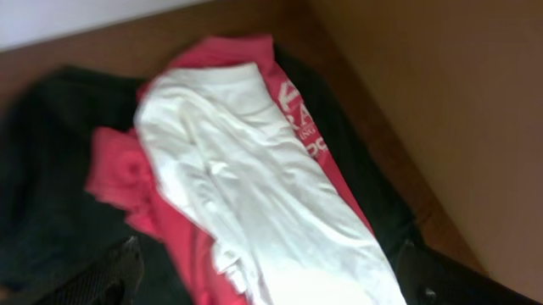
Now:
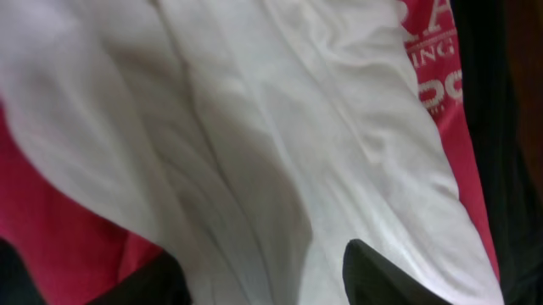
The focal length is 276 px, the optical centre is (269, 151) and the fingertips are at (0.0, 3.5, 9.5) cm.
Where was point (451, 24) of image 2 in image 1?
[311, 120]
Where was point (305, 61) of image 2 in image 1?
[250, 149]
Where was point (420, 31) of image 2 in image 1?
[299, 125]
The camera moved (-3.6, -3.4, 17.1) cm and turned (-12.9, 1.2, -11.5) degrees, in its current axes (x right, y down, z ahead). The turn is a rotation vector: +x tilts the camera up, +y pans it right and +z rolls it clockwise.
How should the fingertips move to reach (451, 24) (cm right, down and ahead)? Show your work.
Match in image 1: (311, 120)
Lens distortion: small
Corrected for the turn = (311, 120) rotated by (12.9, -1.2, 11.5) degrees = (319, 64)
Disparity in x = 319 - 451 = -132 px
Pixels from centre = 319 - 269 = 50 px
Depth = (focal length * move right - pixels from centre * move ahead) / disparity = (276 * (-3.6) - 50 * 17.1) / (-132) = (-993.6 - 855) / (-132) = -1848.6 / (-132) = 14.0 cm
Right of the camera: about 9.4 cm
Down from the camera: about -6.6 cm
Offset = (right, down, depth) - fingertips = (9.4, -6.6, 14.0) - (0.0, 3.5, 9.5) = (9.4, -10.1, 4.5) cm
Is that point where the fingertips would close? no
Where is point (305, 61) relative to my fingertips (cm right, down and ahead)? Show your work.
Match in image 1: (250, 149)
Lens distortion: small
Corrected for the turn = (250, 149) rotated by (12.9, -1.2, 11.5) degrees = (251, 82)
Disparity in x = 251 - 305 = -54 px
Pixels from centre = 251 - 269 = -18 px
Depth = (focal length * move right - pixels from centre * move ahead) / disparity = (276 * (-3.6) - (-18) * 17.1) / (-54) = (-993.6 - (-307.8)) / (-54) = -685.8 / (-54) = 12.7 cm
Right of the camera = (x - centre x) * depth / focal length = (305 - 269) * 12.7 / 276 = 1.7 cm
Down from the camera = (y - centre y) * depth / focal length = (61 - 151) * 12.7 / 276 = -4.1 cm
Offset = (right, down, depth) - fingertips = (1.7, -4.1, 12.7) - (0.0, 3.5, 9.5) = (1.7, -7.6, 3.2) cm
Is that point where the fingertips would close? no
